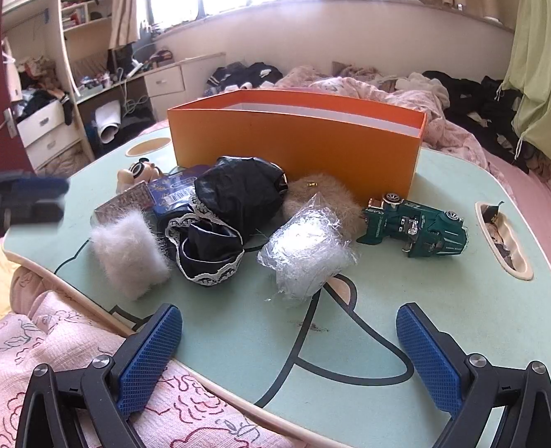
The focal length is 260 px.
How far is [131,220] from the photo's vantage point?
0.11m

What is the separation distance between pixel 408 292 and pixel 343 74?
1294 mm

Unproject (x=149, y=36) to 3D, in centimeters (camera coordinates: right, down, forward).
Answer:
(-105.7, -154.9, 148.6)

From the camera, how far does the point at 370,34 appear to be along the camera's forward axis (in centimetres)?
99.0

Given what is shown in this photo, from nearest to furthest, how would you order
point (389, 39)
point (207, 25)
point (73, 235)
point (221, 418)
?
1. point (221, 418)
2. point (73, 235)
3. point (389, 39)
4. point (207, 25)

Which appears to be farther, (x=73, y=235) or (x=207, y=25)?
(x=207, y=25)

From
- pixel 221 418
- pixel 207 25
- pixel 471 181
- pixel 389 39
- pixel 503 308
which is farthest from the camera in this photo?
pixel 207 25

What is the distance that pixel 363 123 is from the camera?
245mm

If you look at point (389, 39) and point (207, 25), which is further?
point (207, 25)

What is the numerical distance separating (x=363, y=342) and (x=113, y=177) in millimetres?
322

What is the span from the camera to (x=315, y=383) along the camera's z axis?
0.09m

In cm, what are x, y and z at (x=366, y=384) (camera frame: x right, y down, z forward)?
(3.7, 6.6, 8.5)

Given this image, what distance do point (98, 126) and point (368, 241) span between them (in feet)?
6.51

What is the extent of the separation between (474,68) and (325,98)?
49.23 inches

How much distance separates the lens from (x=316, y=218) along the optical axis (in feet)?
0.40

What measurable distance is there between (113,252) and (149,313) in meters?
0.04

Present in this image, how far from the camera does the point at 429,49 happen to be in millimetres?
879

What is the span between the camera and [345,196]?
150 mm

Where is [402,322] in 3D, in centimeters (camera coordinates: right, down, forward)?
(5.6, 4.4, 9.7)

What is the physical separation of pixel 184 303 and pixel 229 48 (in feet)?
5.82

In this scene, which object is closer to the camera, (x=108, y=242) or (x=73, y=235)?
(x=108, y=242)

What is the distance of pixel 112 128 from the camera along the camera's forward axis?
1465mm

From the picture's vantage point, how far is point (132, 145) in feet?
1.24
